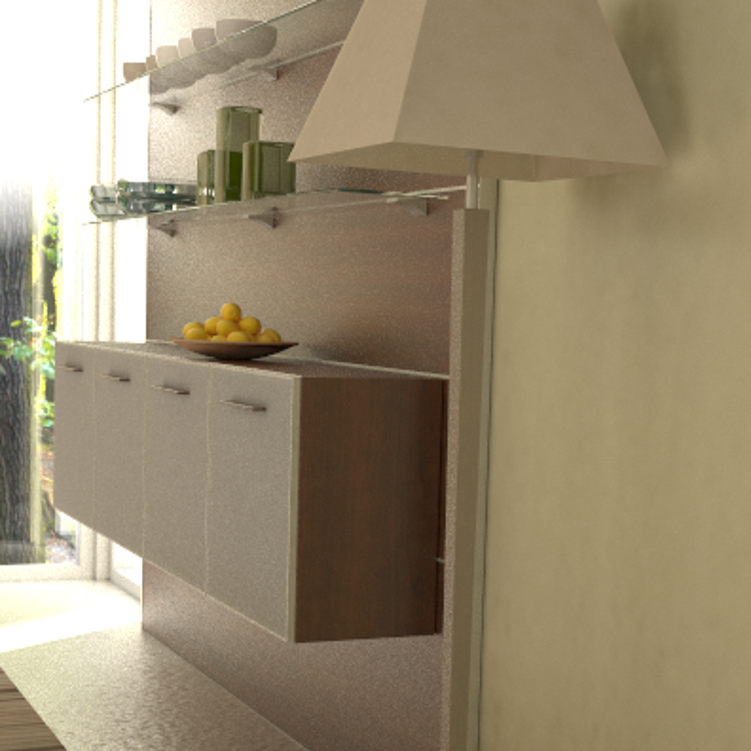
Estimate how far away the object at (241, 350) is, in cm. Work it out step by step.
Endpoints: (171, 340), (296, 346)
True size ~ 32.7 cm
Apparent size = sqrt((296 - 171)**2 + (346 - 340)**2) = 125 px
Focal length ~ 1680 px
Depth = focal length * true size / apparent size = 1680 * 32.7 / 125 = 439.5 cm
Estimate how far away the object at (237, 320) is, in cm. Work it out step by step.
Endpoints: (181, 331), (279, 336)
True size ~ 25.8 cm
Apparent size = sqrt((279 - 181)**2 + (336 - 331)**2) = 98 px
Depth = focal length * true size / apparent size = 1680 * 25.8 / 98 = 442.3 cm
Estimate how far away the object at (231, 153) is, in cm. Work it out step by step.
Endpoints: (239, 106), (234, 200)
True size ~ 25.0 cm
Apparent size = sqrt((239 - 234)**2 + (200 - 106)**2) = 94 px
Depth = focal length * true size / apparent size = 1680 * 25.0 / 94 = 446.8 cm
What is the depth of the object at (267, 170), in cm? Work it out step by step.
Endpoints: (261, 141), (261, 198)
True size ~ 14.6 cm
Apparent size = 198 - 141 = 57 px
Depth = focal length * true size / apparent size = 1680 * 14.6 / 57 = 430.3 cm
